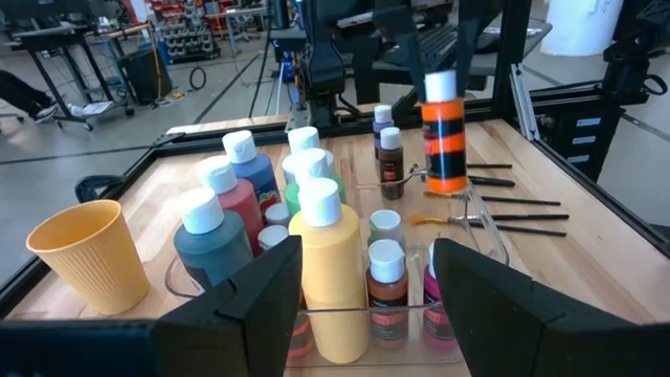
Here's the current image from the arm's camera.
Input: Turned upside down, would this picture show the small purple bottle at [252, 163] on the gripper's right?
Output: yes
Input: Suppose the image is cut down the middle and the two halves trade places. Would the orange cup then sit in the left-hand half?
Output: no
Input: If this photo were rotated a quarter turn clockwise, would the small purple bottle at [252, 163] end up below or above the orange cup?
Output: below
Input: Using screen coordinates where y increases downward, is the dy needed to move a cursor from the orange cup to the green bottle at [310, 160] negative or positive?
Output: negative
